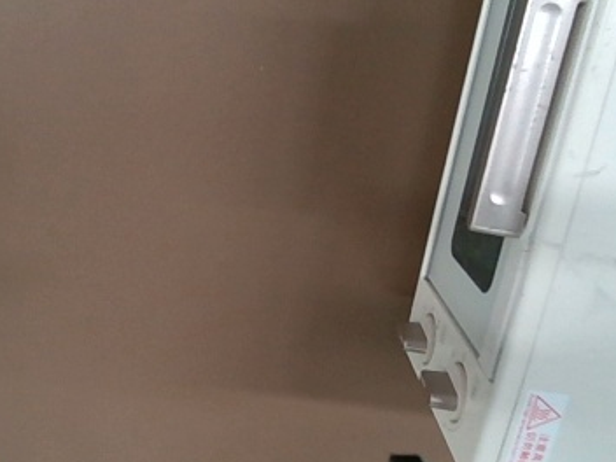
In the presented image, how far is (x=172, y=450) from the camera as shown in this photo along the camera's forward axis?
59.8 cm

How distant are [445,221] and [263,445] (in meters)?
0.26

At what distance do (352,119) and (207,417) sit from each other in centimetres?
28.6

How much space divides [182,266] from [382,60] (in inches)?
8.95

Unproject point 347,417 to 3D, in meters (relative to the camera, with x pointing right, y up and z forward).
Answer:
(0.034, -0.165, 0.605)

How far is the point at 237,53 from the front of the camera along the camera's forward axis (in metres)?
0.51

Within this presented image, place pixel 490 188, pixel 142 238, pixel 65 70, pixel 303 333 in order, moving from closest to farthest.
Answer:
pixel 490 188
pixel 65 70
pixel 142 238
pixel 303 333

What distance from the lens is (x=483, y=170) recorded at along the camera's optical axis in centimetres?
35.5

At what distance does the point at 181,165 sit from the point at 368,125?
15.0 cm

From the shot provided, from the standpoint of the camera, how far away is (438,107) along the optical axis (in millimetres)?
533

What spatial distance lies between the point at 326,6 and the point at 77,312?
0.32 metres

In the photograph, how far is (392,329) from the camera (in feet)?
1.92

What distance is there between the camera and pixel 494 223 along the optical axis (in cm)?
36.0

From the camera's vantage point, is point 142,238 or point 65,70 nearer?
point 65,70

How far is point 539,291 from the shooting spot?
355 mm

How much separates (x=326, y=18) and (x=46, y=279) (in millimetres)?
306

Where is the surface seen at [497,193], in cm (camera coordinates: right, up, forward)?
(9.6, 1.9, 35.6)

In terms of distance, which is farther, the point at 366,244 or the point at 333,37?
the point at 366,244

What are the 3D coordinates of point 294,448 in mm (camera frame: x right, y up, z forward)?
(-13, -196, 609)

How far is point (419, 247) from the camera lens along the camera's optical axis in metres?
0.56

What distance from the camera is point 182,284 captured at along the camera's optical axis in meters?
0.55

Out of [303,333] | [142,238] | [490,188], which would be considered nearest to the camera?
[490,188]
